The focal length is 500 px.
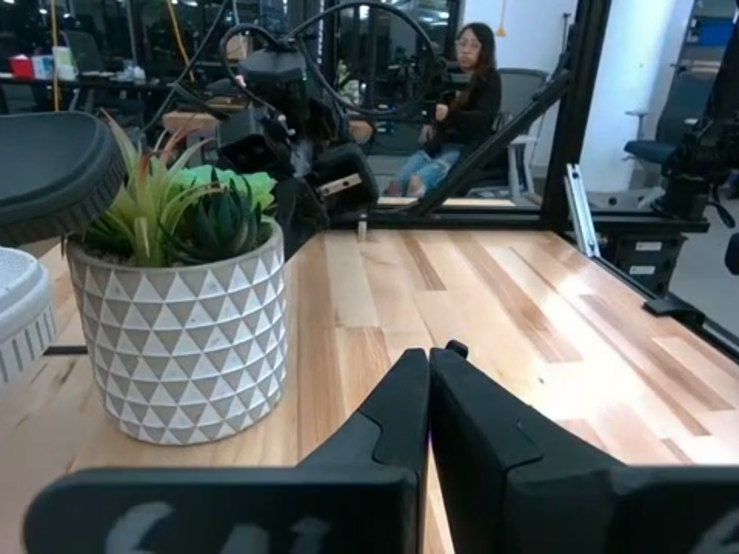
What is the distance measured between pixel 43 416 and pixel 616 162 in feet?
15.503

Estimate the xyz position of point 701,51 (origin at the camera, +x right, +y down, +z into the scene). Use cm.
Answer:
(277.3, -188.5, 409.0)

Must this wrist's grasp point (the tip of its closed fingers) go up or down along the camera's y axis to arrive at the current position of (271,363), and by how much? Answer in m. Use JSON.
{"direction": "down", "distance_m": 0.040}

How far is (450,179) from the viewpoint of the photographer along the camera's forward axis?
766 millimetres

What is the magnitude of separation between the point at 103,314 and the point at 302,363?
0.557 ft

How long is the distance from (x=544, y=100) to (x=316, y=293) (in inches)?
17.76

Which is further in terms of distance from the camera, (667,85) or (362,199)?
(667,85)

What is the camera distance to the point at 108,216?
277 millimetres

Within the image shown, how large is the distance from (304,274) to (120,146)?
345 mm

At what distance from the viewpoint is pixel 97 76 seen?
12.375 ft

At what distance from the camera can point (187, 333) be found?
0.292 m

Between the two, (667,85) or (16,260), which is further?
(667,85)

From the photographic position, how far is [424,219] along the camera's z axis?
0.770 metres

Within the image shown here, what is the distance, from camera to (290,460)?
1.039 feet

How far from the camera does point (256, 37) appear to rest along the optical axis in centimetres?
48.5

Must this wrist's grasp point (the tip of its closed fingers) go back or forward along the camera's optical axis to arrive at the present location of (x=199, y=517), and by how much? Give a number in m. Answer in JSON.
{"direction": "back", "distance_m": 0.073}

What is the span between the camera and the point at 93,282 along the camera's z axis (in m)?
0.285

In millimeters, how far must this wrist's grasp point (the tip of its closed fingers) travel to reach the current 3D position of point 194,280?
206

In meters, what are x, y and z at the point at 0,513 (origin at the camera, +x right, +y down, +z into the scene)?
(-0.200, 0.129, 0.271)

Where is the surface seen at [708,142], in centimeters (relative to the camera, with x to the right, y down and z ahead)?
(52.0, -20.6, 74.9)

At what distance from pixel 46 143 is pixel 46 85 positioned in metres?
4.398

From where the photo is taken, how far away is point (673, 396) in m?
0.398

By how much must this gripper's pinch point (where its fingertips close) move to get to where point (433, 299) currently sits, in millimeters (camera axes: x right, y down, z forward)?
(58, 4, 436)

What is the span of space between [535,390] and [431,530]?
0.550ft

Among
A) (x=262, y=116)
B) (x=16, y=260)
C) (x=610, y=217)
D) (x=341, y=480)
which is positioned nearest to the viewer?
(x=341, y=480)

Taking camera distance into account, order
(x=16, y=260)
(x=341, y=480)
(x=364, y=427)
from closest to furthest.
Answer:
(x=341, y=480) < (x=364, y=427) < (x=16, y=260)
